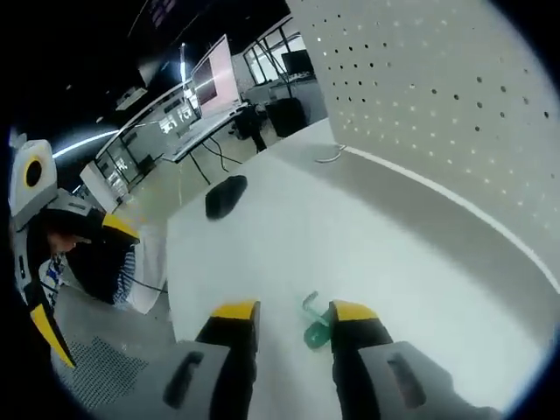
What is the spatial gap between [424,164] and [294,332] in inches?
9.39

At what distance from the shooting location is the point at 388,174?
236mm

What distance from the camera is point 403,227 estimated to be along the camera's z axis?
0.173m

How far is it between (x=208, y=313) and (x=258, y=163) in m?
0.317

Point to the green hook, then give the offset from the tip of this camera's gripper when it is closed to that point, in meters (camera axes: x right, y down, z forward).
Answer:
(314,327), offset (0.008, 0.040, 0.007)

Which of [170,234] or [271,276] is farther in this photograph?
[170,234]

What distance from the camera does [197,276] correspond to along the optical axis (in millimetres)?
223

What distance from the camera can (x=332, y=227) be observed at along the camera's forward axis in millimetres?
209

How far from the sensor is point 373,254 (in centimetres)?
16.8

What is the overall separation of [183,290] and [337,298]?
0.673 ft

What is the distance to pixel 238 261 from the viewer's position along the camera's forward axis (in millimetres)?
220

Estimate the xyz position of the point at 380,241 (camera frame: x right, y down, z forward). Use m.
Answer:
(0.091, 0.027, 0.175)

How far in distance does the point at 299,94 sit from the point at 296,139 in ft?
6.874

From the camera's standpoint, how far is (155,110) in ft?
12.771

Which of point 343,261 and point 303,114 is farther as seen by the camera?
point 303,114

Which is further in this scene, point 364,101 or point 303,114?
point 303,114

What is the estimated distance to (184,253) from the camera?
0.267 meters

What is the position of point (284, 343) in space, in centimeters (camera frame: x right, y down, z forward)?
(-0.6, 11.4, 13.5)
